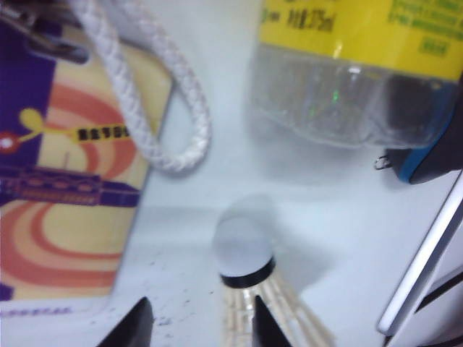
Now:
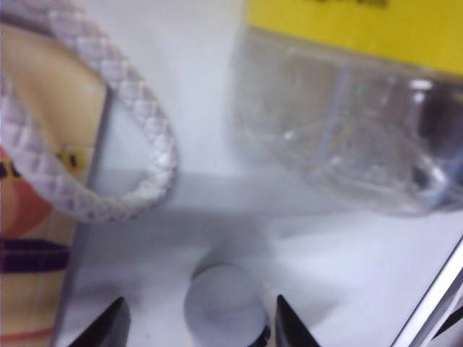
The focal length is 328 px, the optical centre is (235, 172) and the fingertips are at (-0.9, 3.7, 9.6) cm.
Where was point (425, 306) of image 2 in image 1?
[408, 278]
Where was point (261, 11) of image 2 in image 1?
[268, 33]
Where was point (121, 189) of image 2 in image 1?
[175, 150]
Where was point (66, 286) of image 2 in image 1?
[134, 221]
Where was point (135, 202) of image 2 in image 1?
[185, 158]
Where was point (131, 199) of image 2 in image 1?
[182, 156]
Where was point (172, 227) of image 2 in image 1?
[206, 184]
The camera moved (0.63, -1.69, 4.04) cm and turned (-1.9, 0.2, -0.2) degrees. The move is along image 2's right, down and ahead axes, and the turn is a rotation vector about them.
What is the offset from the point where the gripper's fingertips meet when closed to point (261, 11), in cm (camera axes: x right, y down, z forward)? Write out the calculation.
Same point in image 1: (268, 33)
Lens distortion: small
Without the rotation = (268, 33) rotated by (1.9, -0.2, 0.2) degrees = (268, 20)
Parallax in y = 20 - 11 = 9 px, too small to triangulate
Depth ≈ 8.3 cm
Right of the camera = (x - centre x) × depth / focal length = (261 - 235) × 8.3 / 328 = 0.7 cm
Down from the camera = (y - centre y) × depth / focal length = (11 - 172) × 8.3 / 328 = -4.1 cm
Offset = (right, down, depth) - fingertips = (0.7, -4.1, 8.3) - (-0.9, 3.7, 9.6) = (1.6, -7.8, -1.3) cm
Between the fingers? no
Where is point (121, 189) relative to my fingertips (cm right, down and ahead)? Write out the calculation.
Same point in image 1: (175, 150)
Lens distortion: small
Without the rotation = (175, 150) rotated by (1.9, -0.2, 0.2) degrees = (174, 139)
Parallax in x = 174 - 121 = 53 px
Pixels from centre = 174 - 235 = -61 px
Depth = (focal length × move right - pixels from centre × move ahead) / parallax = (328 × 0.63 - (-61) × 4.04) / 53 = (206.64 - (-246.44)) / 53 = 453.08 / 53 = 8.5 cm
Right of the camera = (x - centre x) × depth / focal length = (121 - 235) × 8.5 / 328 = -3.0 cm
Down from the camera = (y - centre y) × depth / focal length = (189 - 172) × 8.5 / 328 = 0.4 cm
Offset = (right, down, depth) - fingertips = (-3.0, 0.4, 8.5) - (-0.9, 3.7, 9.6) = (-2.1, -3.3, -1.1) cm
Between the fingers? no
